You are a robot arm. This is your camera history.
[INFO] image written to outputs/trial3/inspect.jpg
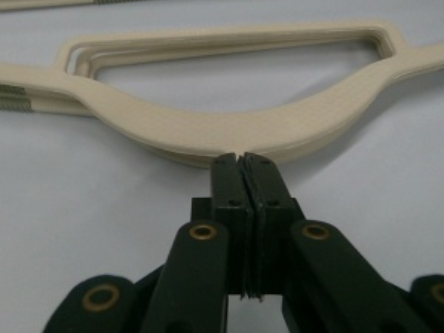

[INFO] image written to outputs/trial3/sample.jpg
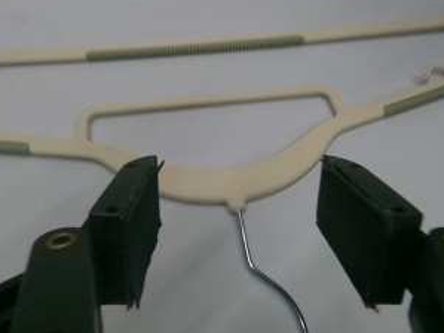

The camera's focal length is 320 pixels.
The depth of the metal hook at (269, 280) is 14 cm.
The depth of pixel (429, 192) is 17 cm.
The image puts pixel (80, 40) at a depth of 22 cm.
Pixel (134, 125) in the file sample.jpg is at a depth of 18 cm.
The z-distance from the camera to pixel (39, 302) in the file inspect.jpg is 12 cm.
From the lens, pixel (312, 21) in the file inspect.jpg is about 16 cm away.
